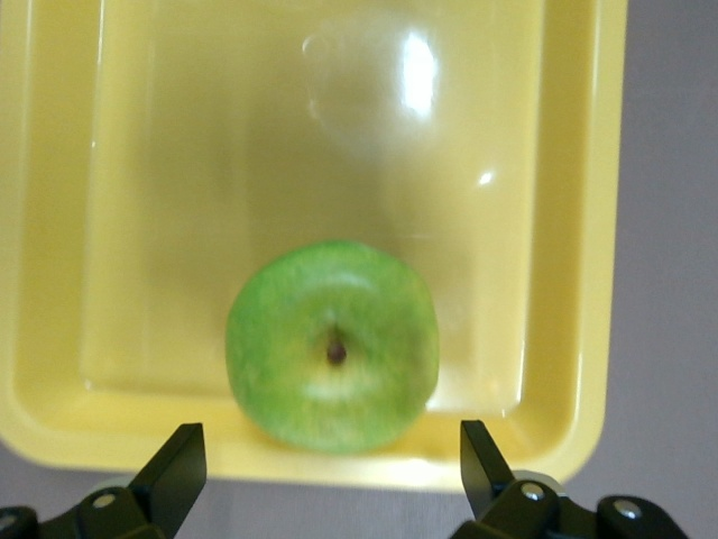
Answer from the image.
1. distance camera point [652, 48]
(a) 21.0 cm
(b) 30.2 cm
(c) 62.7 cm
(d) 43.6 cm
a
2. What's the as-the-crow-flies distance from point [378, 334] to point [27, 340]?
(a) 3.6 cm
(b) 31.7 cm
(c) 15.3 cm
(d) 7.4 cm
c
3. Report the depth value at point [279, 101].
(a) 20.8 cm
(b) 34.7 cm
a
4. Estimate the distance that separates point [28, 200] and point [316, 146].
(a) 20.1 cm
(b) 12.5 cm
b
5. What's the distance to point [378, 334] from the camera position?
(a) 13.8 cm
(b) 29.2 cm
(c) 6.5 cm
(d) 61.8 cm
a
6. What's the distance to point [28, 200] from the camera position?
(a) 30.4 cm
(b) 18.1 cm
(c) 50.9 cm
b
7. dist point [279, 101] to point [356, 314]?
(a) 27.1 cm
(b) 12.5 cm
b
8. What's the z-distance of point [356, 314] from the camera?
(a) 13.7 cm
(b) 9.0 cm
a
